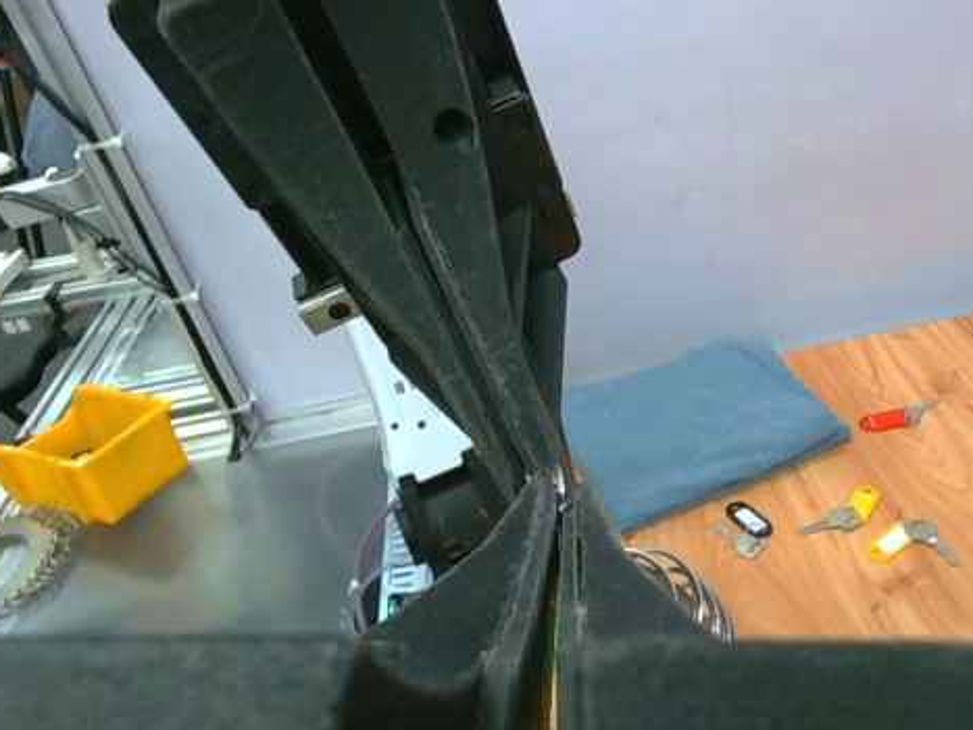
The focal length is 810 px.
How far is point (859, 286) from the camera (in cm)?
92.6
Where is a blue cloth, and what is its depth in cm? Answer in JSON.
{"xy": [671, 436], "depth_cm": 78.1}
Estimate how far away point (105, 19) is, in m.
0.66
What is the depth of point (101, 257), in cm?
127.9
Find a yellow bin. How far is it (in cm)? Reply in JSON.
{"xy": [111, 453], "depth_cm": 77.3}
